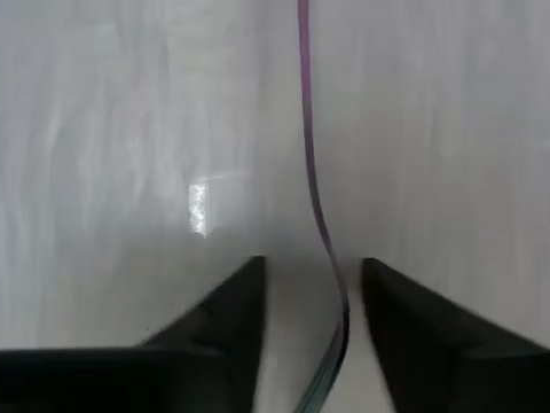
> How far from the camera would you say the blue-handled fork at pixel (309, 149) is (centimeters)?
10.0 cm, roughly.
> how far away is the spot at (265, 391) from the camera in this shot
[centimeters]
That's 10.6 cm.
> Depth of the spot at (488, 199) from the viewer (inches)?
Estimated at 3.9 in.
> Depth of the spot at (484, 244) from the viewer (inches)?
Approximately 3.9 in.
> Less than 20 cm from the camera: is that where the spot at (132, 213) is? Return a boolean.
True
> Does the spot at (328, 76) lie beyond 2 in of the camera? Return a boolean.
True
